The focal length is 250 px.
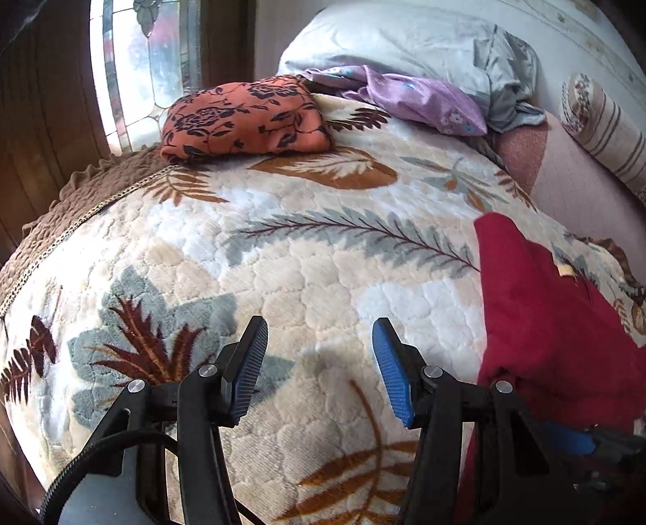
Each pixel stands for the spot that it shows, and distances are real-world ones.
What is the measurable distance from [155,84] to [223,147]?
1.854 ft

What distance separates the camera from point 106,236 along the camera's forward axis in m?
0.174

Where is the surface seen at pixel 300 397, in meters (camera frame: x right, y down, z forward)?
(-0.012, 0.073, 0.124)

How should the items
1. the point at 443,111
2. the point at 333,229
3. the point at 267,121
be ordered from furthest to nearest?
the point at 443,111
the point at 267,121
the point at 333,229

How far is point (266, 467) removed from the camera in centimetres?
9.3

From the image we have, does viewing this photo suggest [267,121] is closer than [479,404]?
No

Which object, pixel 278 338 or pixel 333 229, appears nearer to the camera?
pixel 278 338

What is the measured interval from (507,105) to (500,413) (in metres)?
0.536

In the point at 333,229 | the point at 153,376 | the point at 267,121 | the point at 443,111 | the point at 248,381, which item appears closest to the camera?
the point at 248,381

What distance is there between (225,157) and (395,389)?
12.36 inches

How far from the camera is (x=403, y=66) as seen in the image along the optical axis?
1.216ft

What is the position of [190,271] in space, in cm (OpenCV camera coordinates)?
(-9.7, 0.6, 16.8)

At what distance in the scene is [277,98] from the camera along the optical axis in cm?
29.5

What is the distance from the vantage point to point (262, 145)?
0.279 m

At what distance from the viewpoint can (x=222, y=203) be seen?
225 millimetres

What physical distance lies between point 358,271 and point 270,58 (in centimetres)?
96.4

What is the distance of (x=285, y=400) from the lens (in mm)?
121

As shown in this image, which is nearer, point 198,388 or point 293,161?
point 198,388

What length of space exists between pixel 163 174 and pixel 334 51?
461 mm

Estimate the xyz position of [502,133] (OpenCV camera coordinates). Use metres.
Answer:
(0.374, -0.268, 0.375)

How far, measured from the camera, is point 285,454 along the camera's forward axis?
0.330ft

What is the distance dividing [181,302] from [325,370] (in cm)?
10.4

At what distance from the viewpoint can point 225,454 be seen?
94mm
